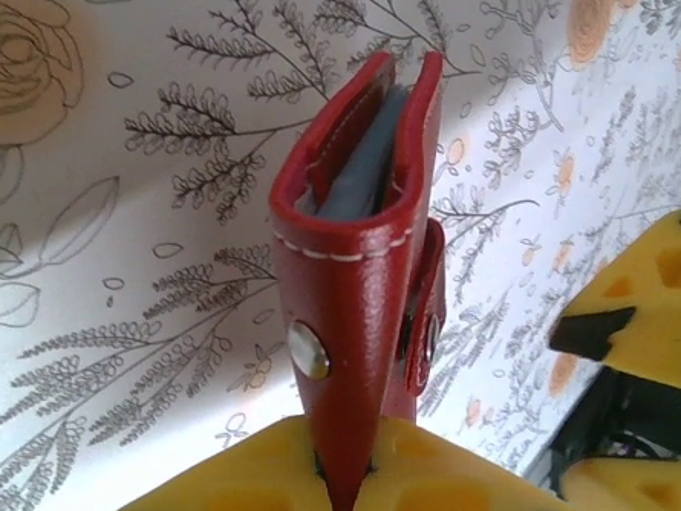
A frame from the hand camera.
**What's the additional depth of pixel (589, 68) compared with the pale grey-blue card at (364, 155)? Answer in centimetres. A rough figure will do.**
17 cm.

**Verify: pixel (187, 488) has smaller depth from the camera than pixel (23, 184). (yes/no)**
Yes.

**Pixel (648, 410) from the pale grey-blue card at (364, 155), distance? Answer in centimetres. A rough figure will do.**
42 cm.

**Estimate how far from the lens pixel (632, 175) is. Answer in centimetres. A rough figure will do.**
34 cm.

